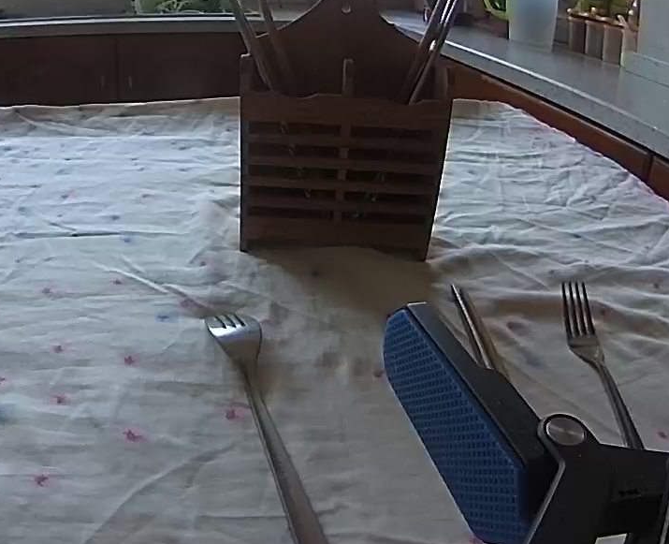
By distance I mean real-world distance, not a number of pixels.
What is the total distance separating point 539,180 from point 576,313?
0.26m

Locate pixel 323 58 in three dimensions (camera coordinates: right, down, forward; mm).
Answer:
(-4, -157, 413)

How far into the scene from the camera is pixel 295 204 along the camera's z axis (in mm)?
406

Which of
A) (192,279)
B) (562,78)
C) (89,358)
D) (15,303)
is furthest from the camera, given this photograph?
(562,78)

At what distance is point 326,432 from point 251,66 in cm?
23.7

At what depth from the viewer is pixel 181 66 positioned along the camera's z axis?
130.6cm

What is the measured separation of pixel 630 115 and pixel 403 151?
18.79 inches

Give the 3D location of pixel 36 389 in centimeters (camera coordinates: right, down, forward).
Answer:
(-14.3, 6.5, 25.9)

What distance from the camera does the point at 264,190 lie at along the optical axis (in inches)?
15.79

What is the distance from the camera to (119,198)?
0.46 m

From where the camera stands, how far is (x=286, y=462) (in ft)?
0.83

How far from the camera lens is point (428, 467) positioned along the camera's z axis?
259 millimetres

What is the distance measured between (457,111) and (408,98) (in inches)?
14.56

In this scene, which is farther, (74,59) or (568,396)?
(74,59)

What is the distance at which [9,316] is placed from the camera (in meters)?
0.30

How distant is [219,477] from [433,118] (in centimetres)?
26.4

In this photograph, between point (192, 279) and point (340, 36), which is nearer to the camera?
point (192, 279)

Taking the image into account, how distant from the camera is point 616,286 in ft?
1.36

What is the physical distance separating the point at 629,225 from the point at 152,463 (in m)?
0.47

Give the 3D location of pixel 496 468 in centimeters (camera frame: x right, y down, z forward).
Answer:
(2.6, 3.0, 8.2)

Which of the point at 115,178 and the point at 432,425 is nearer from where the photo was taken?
the point at 432,425

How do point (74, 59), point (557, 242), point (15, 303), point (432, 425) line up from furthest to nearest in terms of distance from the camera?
point (74, 59), point (557, 242), point (15, 303), point (432, 425)

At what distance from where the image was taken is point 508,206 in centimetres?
52.8
